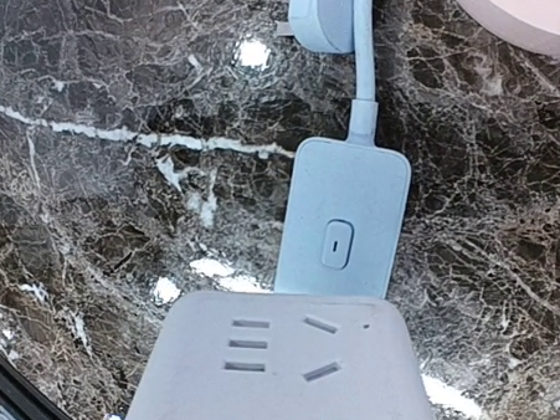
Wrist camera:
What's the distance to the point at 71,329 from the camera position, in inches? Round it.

Its depth is about 10 in.

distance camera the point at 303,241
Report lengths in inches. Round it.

It's roughly 6 in from the lens.

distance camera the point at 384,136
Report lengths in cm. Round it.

Its depth is about 17 cm.

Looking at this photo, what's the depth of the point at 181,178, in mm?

Estimated at 206 mm.

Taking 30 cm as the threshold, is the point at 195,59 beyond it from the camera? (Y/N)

N

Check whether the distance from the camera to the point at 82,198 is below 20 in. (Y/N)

Y

